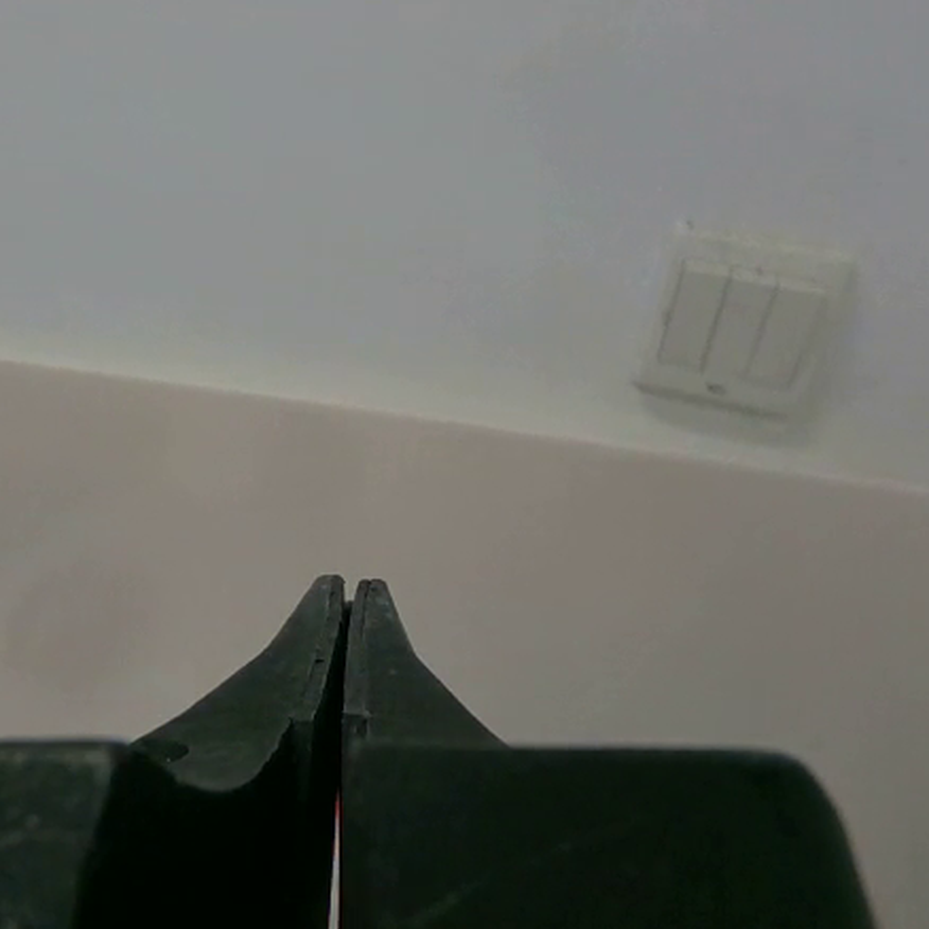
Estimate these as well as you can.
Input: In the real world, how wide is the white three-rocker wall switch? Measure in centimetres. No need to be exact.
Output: 8 cm
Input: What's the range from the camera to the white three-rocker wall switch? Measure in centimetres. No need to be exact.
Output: 43 cm
